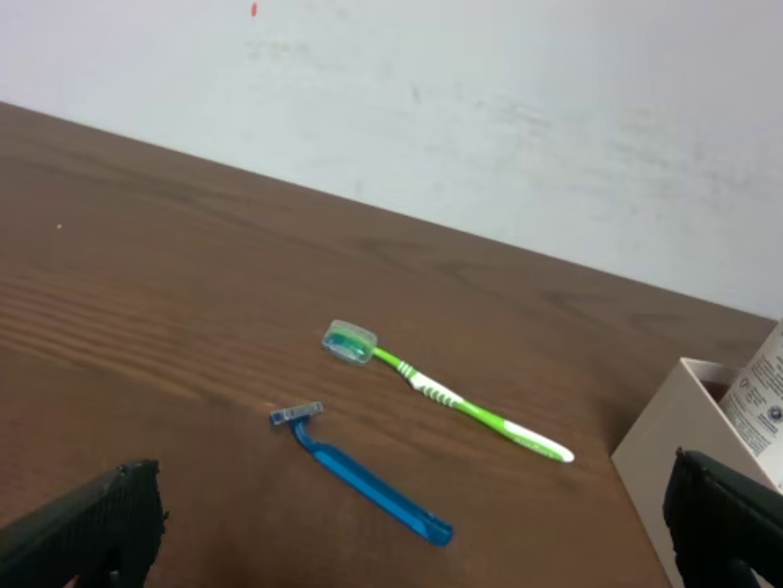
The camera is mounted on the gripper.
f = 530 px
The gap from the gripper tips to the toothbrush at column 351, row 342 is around 28.2 centimeters.
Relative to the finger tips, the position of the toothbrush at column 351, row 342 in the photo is higher.
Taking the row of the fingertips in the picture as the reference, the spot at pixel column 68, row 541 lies below it.
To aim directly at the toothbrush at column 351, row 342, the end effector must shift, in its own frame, down.
